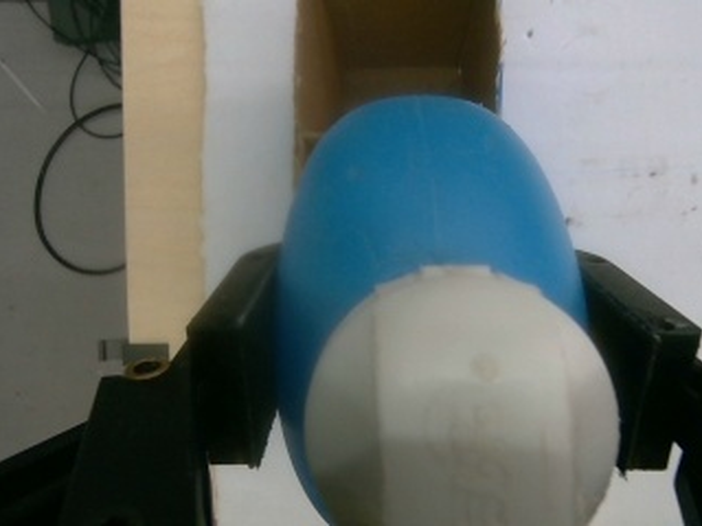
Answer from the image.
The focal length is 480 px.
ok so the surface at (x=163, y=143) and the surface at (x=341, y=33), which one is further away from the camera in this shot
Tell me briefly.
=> Farther: the surface at (x=163, y=143)
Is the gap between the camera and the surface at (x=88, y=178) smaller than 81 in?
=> yes
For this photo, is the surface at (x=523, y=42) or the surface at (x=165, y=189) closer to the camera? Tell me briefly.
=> Closer: the surface at (x=523, y=42)
